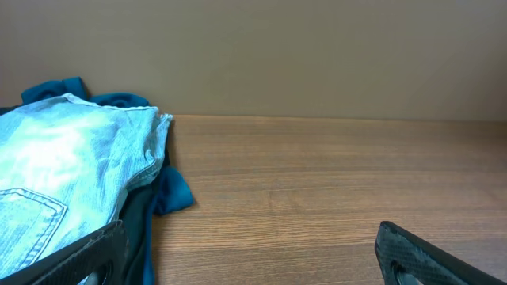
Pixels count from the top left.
Query: is the gripper right of the denim at (x=81, y=147)
Yes or no?
Result: Yes.
Query: How far in front of the tool tip does the denim at (x=81, y=147) sit along the gripper's axis, ignoring sideways offset?
Result: Estimated 22.1 centimeters.
